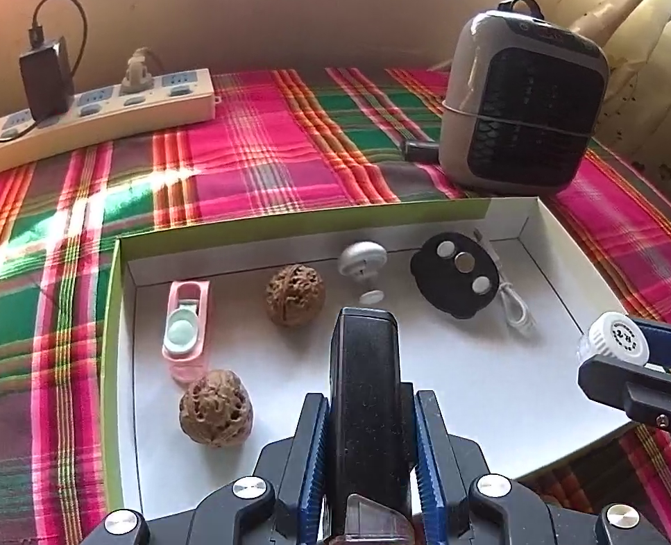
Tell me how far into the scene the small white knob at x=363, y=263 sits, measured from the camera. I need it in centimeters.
21.0 centimeters.
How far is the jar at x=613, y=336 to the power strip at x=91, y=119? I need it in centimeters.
38.3 centimeters.
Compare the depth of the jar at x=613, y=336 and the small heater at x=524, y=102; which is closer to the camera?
The jar.
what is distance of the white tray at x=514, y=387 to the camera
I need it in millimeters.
190 millimeters.
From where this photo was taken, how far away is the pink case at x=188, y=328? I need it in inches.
6.7 inches.
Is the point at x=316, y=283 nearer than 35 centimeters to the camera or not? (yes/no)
Yes.
